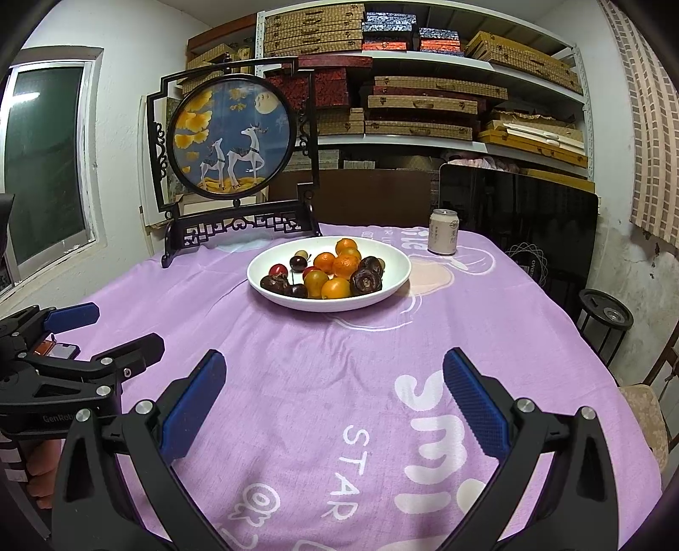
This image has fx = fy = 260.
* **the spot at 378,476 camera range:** 6 inches
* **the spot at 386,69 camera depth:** 41 inches
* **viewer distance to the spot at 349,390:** 9 inches
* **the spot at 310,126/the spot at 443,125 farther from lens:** The spot at 443,125
